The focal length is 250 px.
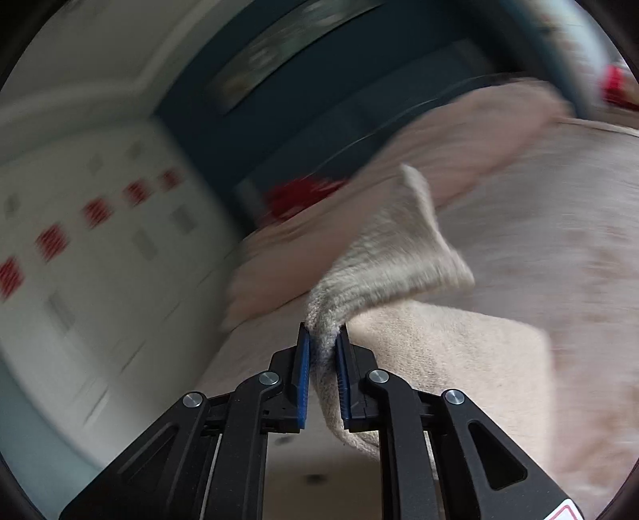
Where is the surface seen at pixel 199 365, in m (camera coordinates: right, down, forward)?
(-0.717, 0.563, 1.262)

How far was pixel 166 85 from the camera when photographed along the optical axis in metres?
1.33

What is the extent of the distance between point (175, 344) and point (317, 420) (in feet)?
4.00

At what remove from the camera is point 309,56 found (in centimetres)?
116.3

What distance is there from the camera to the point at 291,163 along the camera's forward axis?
59.28 inches

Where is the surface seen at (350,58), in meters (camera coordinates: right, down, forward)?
(0.183, -1.304, 1.113)

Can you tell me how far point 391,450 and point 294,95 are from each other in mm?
1748

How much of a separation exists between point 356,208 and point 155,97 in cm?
205.6

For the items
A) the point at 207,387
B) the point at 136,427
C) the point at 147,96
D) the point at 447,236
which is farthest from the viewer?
the point at 147,96

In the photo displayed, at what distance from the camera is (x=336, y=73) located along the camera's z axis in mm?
1186

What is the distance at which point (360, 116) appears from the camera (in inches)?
49.90

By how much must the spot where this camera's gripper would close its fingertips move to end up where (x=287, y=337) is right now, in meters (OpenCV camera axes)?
(-0.088, 0.139, 0.495)

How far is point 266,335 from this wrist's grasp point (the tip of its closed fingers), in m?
0.62

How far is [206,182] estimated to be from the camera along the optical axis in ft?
5.98

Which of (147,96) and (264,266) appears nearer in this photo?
(264,266)

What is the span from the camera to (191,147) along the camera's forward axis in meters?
1.68

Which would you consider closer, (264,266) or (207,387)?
(207,387)

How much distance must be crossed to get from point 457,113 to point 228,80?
61.76 inches

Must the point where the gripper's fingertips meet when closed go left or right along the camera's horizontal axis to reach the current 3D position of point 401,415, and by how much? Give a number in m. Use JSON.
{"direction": "right", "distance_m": 0.021}

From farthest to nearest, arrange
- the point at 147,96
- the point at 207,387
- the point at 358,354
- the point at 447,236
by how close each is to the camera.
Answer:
the point at 147,96 → the point at 207,387 → the point at 447,236 → the point at 358,354

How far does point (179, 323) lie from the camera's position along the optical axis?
1281 mm

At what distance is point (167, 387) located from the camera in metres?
1.03

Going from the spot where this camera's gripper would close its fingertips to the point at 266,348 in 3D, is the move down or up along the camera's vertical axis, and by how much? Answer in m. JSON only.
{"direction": "down", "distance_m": 0.178}

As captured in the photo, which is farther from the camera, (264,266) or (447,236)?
(264,266)

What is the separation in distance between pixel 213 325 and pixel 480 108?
1.87 meters

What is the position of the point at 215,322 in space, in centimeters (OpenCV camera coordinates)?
(-69.2, 34.5, 150.0)

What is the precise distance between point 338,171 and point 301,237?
80.3cm
